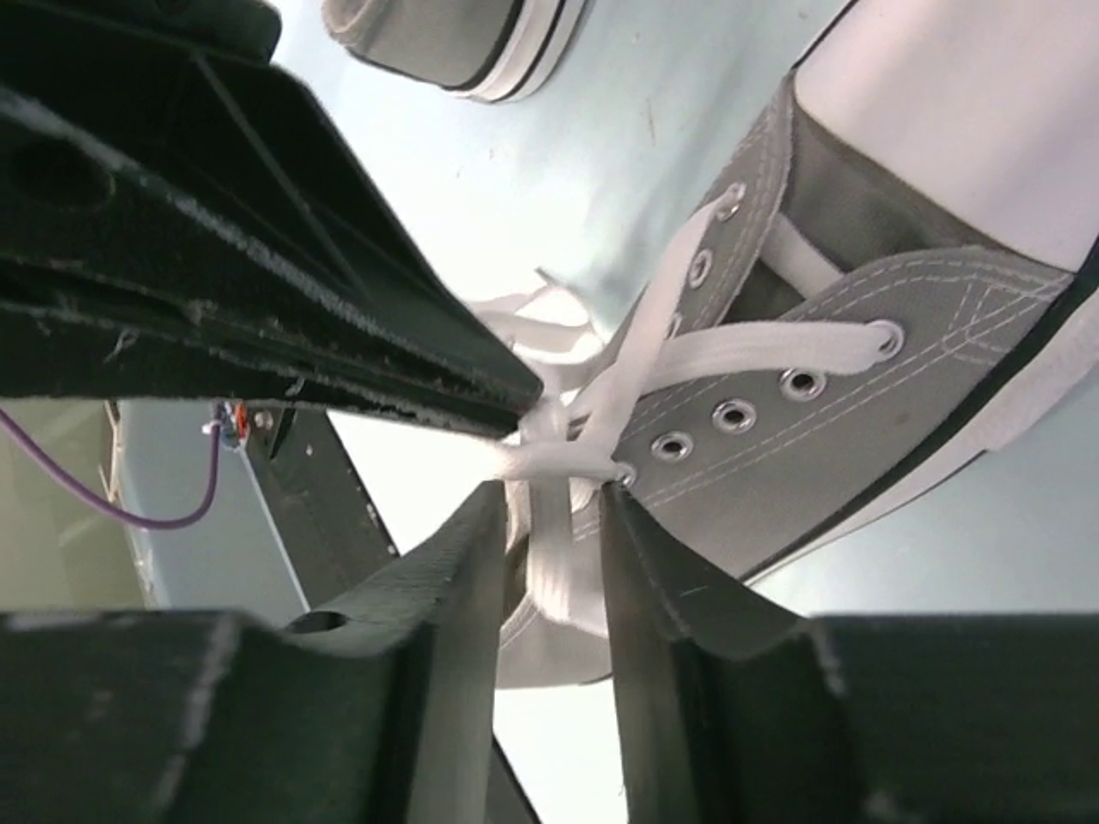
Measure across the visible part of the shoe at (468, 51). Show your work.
True size ≈ 7.5 cm
Opposite edges: (349, 51), (562, 51)
Size in the image = 562 − 349 = 213 px
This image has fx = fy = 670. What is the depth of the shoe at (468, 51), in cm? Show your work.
Depth = focal length × true size ÷ size in the image = 670 × 7.5 ÷ 213 = 23.6 cm
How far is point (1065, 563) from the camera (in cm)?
15.1
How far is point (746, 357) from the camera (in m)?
0.137
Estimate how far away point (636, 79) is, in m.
0.226
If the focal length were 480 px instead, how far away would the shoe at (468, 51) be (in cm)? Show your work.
Depth = focal length × true size ÷ size in the image = 480 × 7.5 ÷ 213 = 16.9 cm
